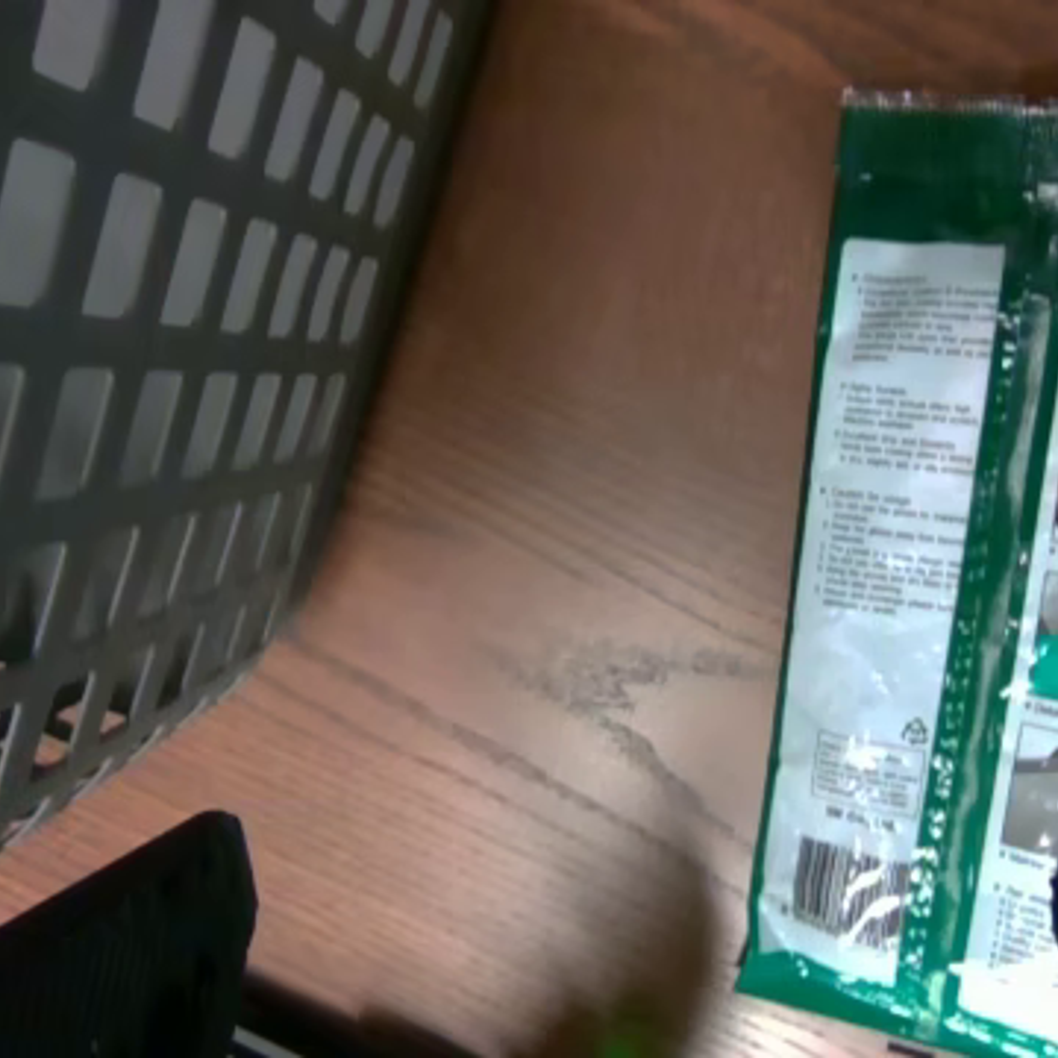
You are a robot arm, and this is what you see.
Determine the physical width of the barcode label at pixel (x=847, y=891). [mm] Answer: 35 millimeters
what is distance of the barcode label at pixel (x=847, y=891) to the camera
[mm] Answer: 316 millimeters
